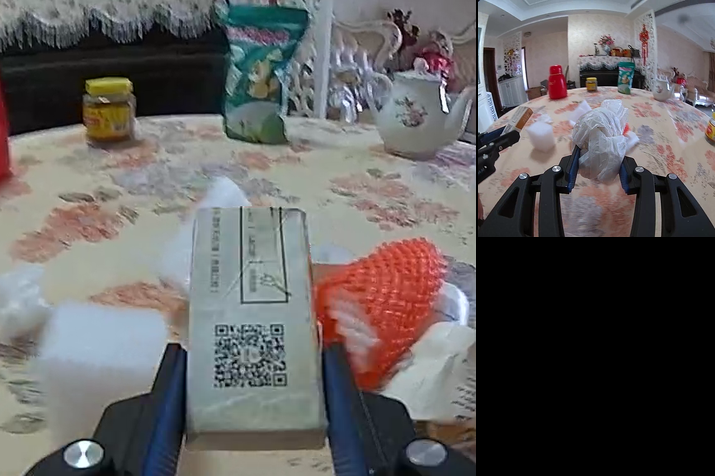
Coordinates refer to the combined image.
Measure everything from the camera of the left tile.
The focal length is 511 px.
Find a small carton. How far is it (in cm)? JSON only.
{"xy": [255, 319], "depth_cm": 12.2}
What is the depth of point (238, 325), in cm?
12.0
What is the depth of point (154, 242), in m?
0.493
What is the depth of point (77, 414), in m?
0.219
